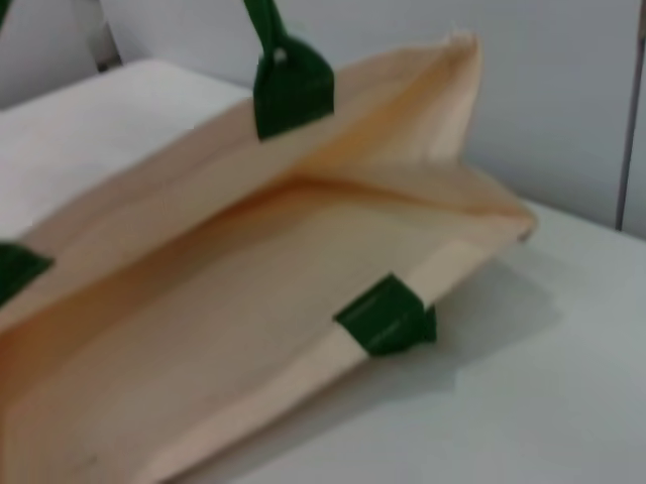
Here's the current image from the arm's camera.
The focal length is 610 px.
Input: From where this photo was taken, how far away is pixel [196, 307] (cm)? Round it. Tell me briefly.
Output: Estimated at 39 cm.
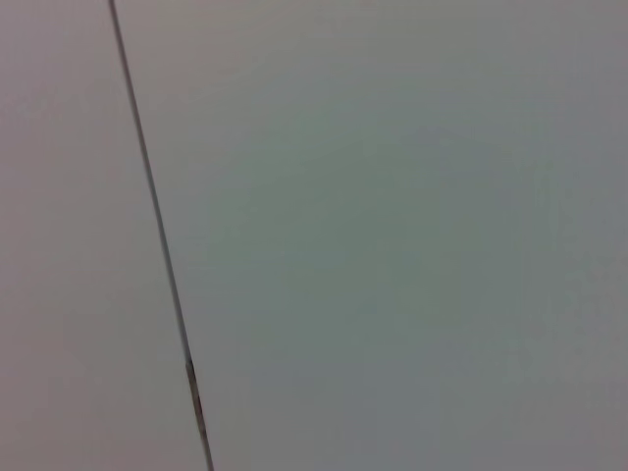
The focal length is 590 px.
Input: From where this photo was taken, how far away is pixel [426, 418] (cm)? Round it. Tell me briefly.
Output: Estimated at 37 cm.
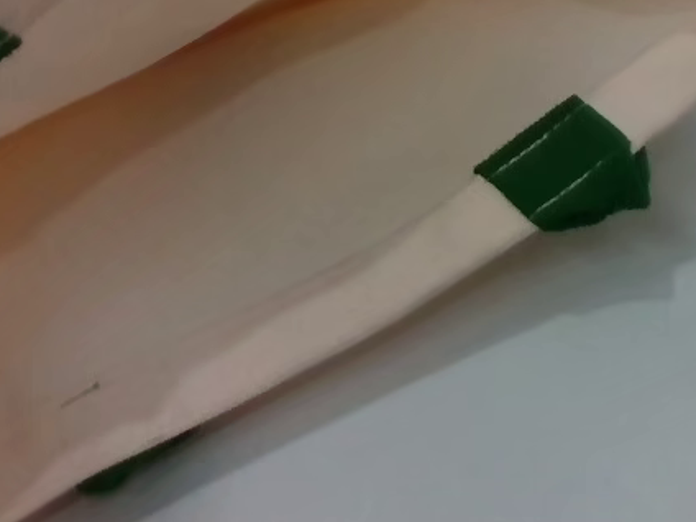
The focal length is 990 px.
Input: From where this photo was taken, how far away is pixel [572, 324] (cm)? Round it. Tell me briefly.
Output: Estimated at 33 cm.
